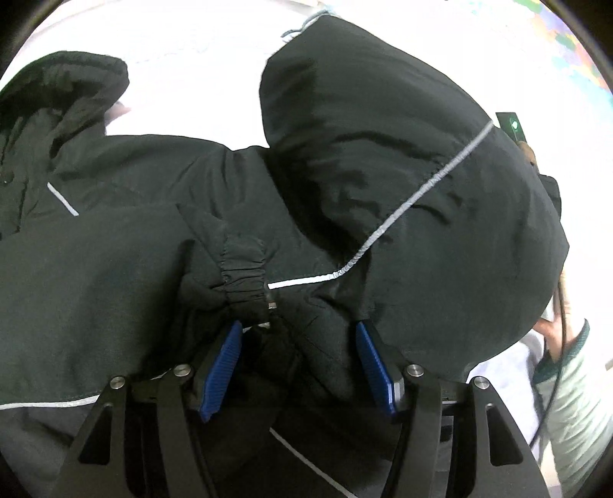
Judging from the image, how far is pixel 333,273 from pixel 209,320 in millimeters? Reply in plain English.
Taking depth into account, pixel 333,273 and pixel 209,320 are 67 millimeters apart.
Identify whichever of pixel 209,320 and pixel 217,66 lies farther from the camera. Reply in plain English.
Of pixel 209,320 and pixel 217,66, the one farther from the camera is pixel 217,66.
I'd like the distance from the camera to pixel 158,389. Give it in millimeters. Reply in plain English.
Pixel 158,389 is at a depth of 61 millimeters.
What depth does the camera see pixel 108,252 at in millimeters? Reply in plain English.
The distance between the lens and pixel 108,252 is 92 millimeters.
I want to know how far pixel 217,66 is from pixel 158,389. Give it in millimeters. Reply in plain English.
A straight line from pixel 217,66 to pixel 158,389 would be 507 millimeters long.
Work out how far pixel 343,236 is from the camera's viewpoint. Give it in millimeters. Reply in plain English.
From the viewpoint of this photo, pixel 343,236 is 109 millimeters away.
Need depth of pixel 333,354 from the camera. Give it in millimeters. Reply in plain English.
Relative to the camera, pixel 333,354 sits at a depth of 103 millimeters.
